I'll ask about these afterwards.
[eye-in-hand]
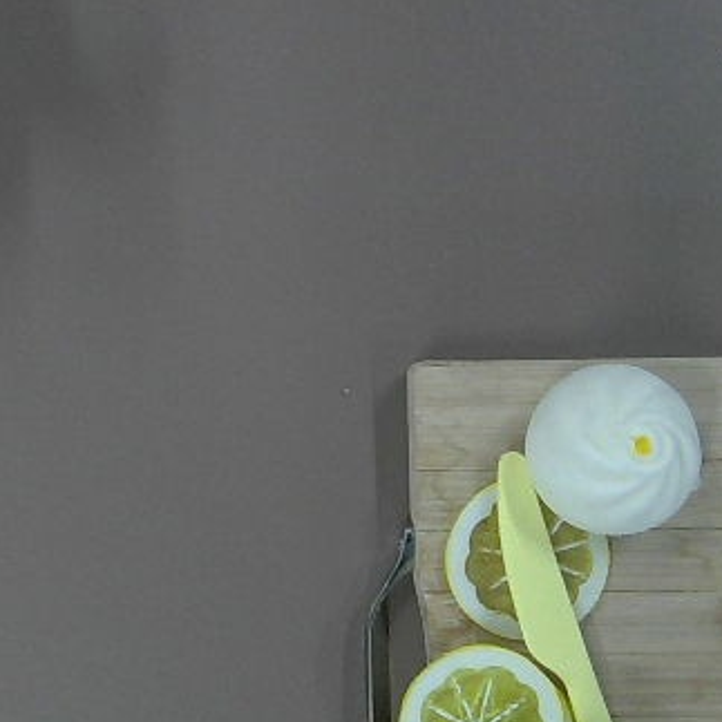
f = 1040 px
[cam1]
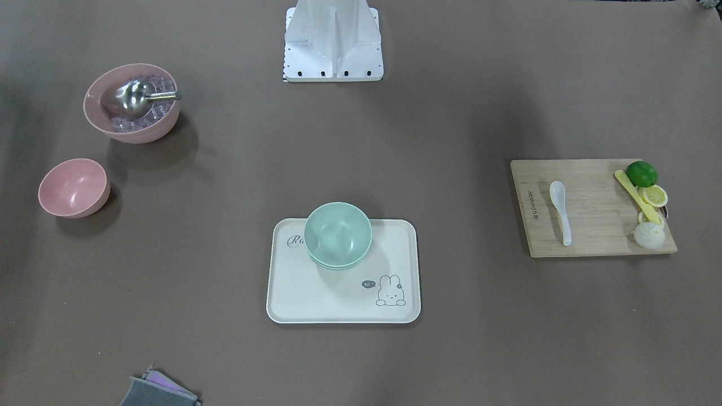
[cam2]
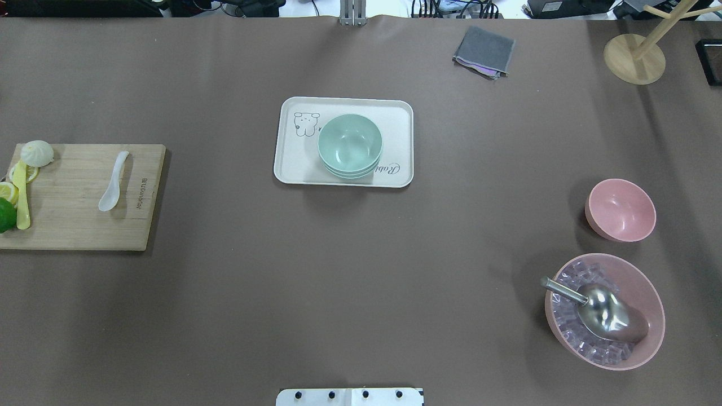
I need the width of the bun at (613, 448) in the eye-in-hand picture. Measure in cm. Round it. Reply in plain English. I'd put it at 6 cm.
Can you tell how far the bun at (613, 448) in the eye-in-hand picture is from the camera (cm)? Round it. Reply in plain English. I'd estimate 34 cm.
